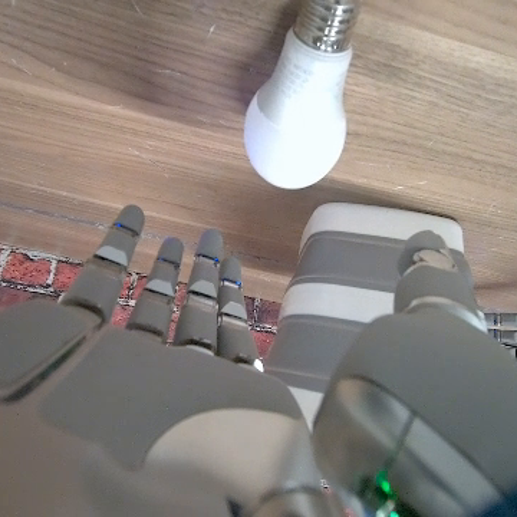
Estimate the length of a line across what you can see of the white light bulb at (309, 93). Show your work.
Actual size ≈ 4.3 cm
Edge pixels: (259, 89), (343, 97)
Apparent size = √((343 - 259)² + (97 - 89)²) = 84 px
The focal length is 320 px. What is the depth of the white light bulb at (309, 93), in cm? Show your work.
Depth = focal length × actual size / apparent size = 320 × 4.3 / 84 = 16.4 cm
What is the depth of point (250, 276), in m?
0.596
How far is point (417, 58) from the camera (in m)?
0.168
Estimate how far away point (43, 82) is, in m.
0.233
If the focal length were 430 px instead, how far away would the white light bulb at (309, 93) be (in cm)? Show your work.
Depth = focal length × actual size / apparent size = 430 × 4.3 / 84 = 22.0 cm
